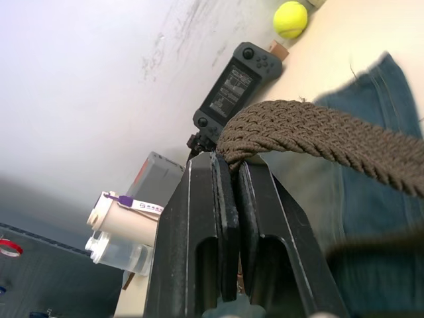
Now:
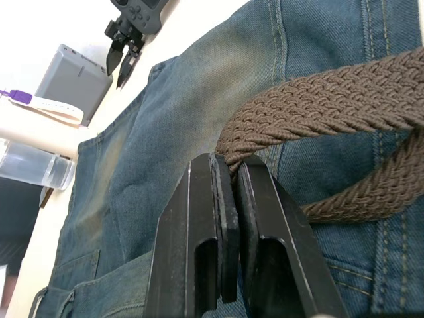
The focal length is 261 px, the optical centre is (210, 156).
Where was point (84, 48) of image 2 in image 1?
[166, 149]
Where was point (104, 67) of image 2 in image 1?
[181, 164]
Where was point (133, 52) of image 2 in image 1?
hidden
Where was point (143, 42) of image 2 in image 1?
hidden
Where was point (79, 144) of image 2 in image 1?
hidden
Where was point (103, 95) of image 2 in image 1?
hidden
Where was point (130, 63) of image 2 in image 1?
hidden
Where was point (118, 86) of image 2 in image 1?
hidden
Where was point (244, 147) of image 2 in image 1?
moved
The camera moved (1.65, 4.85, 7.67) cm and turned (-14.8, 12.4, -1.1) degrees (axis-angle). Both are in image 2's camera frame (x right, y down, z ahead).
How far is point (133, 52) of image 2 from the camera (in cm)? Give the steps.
Match in image 1: hidden, so can't triangulate
Estimated depth ≈ 49.8 cm
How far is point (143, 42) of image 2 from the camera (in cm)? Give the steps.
Match in image 1: hidden, so can't triangulate
Estimated depth ≈ 50.3 cm
